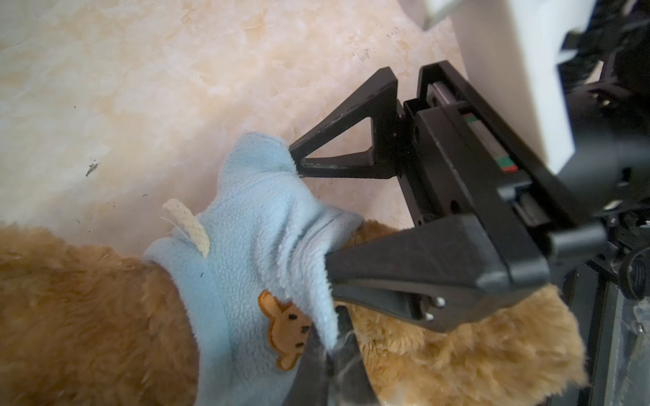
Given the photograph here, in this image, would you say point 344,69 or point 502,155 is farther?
point 344,69

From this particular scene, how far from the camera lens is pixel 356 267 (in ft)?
0.253

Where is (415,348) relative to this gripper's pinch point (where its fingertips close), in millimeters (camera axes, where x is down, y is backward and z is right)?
(11, -2, 38)

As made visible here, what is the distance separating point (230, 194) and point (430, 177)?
0.093 m

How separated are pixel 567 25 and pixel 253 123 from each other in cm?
24.4

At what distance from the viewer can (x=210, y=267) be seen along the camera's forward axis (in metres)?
0.101

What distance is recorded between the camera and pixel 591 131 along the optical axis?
3.20 inches

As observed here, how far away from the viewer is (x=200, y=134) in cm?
24.1

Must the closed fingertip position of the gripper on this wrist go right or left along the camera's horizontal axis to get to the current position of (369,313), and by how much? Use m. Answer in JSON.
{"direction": "right", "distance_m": 0.019}

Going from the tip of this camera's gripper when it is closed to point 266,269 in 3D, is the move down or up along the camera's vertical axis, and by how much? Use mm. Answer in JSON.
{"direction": "up", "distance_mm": 20}

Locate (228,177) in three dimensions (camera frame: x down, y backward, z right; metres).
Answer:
(-0.008, -0.119, -0.053)

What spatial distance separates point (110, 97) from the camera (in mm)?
247

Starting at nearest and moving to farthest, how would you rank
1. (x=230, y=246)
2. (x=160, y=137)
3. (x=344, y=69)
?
1. (x=230, y=246)
2. (x=160, y=137)
3. (x=344, y=69)

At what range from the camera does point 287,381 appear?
0.317ft

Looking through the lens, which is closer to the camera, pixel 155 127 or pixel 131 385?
pixel 131 385

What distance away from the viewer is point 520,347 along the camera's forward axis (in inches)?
3.40

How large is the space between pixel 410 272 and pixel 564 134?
57 millimetres

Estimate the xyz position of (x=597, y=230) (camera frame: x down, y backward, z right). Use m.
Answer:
(0.009, -0.059, 0.070)

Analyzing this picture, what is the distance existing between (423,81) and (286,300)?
12.1 cm

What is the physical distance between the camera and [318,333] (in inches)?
2.98

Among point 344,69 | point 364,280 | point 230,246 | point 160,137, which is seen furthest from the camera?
point 344,69

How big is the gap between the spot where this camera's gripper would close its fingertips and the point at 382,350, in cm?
2.7

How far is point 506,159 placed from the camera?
7.5 centimetres

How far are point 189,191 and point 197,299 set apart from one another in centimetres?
15.5

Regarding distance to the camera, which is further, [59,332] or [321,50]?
[321,50]

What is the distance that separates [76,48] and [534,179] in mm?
438

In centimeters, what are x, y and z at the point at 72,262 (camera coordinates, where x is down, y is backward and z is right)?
(2.9, -10.1, -11.5)
